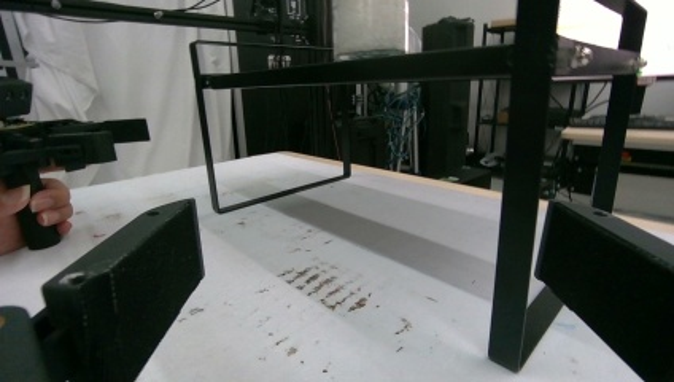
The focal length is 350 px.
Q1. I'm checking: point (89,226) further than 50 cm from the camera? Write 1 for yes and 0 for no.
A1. 0

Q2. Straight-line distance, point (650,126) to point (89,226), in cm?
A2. about 145.7 cm

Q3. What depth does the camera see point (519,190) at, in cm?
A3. about 14.4 cm

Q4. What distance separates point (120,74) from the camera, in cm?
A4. about 161.4 cm

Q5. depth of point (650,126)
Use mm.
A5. about 1077 mm

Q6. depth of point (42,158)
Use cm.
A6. about 24.7 cm

